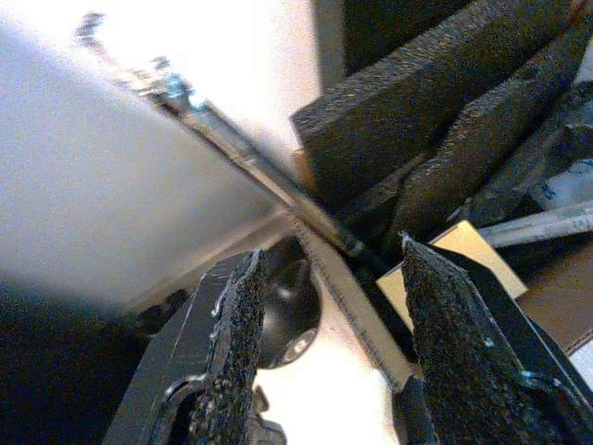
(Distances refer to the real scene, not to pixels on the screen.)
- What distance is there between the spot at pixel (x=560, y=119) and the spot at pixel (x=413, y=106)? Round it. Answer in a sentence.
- The segment joining the spot at pixel (x=560, y=119) and the spot at pixel (x=413, y=106) has a length of 15 centimeters.
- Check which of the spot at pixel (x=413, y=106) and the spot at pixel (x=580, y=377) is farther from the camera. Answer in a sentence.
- Between the spot at pixel (x=413, y=106) and the spot at pixel (x=580, y=377), the one lying at greater depth is the spot at pixel (x=413, y=106).
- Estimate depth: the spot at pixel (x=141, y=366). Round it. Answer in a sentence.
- The spot at pixel (x=141, y=366) is at a depth of 7 centimeters.
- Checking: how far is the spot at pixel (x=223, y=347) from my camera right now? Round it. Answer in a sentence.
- The distance from the camera to the spot at pixel (x=223, y=347) is 7 centimeters.
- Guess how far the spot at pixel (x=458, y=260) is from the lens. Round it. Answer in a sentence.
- The estimated depth of the spot at pixel (x=458, y=260) from the camera is 9 centimeters.
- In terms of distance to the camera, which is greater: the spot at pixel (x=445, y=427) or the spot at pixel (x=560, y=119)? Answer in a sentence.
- Of the two, the spot at pixel (x=445, y=427) and the spot at pixel (x=560, y=119), the farther is the spot at pixel (x=560, y=119).
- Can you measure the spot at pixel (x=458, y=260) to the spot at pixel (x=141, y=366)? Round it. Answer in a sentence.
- The spot at pixel (x=141, y=366) lies at a distance from the spot at pixel (x=458, y=260) of about 7 centimeters.
